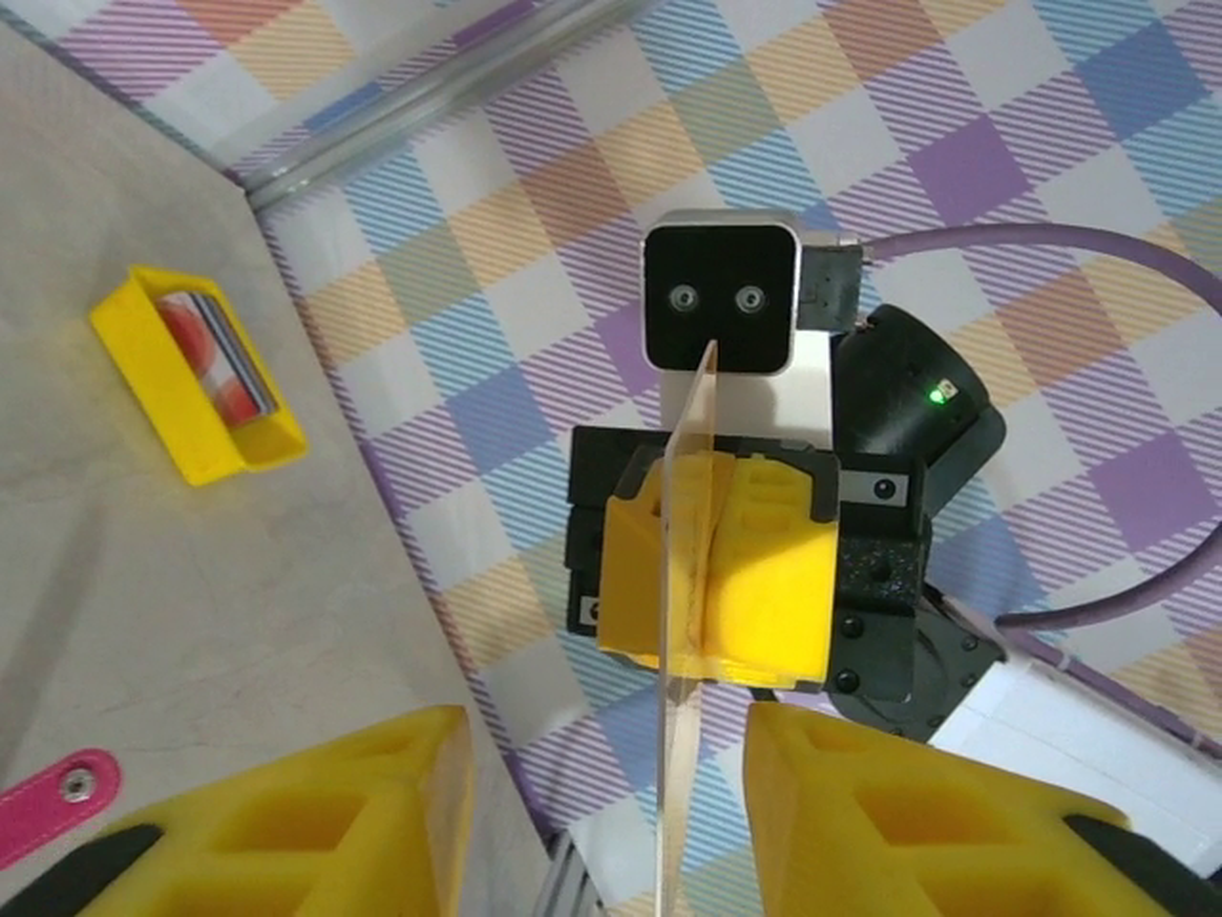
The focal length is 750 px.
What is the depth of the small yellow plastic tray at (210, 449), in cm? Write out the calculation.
Actual size ~ 12.9 cm
Edges: (132, 267), (253, 469)
Size in the image = sqrt((253 - 132)**2 + (469 - 267)**2) = 235 px
Depth = focal length * actual size / size in the image = 750 * 12.9 / 235 = 41.2 cm
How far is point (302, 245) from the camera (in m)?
0.822
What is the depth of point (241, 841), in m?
0.065
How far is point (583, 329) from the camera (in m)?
0.784
